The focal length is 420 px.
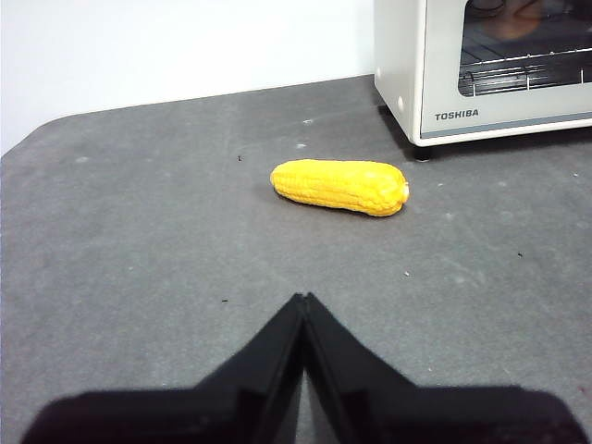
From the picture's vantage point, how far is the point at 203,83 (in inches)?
28.46

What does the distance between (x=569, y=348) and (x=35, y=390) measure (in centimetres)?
32.0

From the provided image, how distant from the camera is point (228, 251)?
357 millimetres

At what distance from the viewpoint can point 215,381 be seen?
8.1 cm

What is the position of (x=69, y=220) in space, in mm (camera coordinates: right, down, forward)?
(-238, -2, 431)

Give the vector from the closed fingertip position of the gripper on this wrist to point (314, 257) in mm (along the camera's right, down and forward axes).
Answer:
(9, -2, 213)

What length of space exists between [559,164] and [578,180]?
34 millimetres

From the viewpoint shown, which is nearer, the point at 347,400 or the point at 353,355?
the point at 347,400

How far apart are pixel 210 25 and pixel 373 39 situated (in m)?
0.266

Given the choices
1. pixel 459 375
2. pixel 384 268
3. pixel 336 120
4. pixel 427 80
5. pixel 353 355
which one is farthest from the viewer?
pixel 336 120

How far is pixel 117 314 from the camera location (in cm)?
30.9

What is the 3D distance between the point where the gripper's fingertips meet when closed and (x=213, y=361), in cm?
16.3

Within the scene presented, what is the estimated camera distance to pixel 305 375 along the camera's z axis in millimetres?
130

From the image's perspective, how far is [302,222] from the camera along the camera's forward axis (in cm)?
38.0

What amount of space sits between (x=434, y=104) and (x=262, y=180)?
189 mm

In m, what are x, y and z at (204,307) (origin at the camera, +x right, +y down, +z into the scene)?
(-0.071, 0.062, 0.305)

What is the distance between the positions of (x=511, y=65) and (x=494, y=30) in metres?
0.038

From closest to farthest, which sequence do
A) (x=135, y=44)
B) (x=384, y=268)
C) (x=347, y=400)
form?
(x=347, y=400) < (x=384, y=268) < (x=135, y=44)

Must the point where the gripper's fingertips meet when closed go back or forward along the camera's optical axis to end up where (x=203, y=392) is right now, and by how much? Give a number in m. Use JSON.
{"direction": "back", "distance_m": 0.066}

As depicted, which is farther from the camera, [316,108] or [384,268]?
[316,108]

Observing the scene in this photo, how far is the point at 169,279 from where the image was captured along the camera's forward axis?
334 millimetres

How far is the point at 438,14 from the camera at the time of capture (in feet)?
1.143

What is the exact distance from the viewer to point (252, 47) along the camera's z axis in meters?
0.695

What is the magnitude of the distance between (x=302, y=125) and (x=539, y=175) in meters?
0.299

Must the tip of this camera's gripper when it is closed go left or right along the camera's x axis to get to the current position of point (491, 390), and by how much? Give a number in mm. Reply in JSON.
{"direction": "right", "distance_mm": 24}

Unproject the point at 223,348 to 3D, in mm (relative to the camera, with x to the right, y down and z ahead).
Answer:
(-51, 81, 272)

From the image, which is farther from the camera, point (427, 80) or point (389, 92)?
point (389, 92)
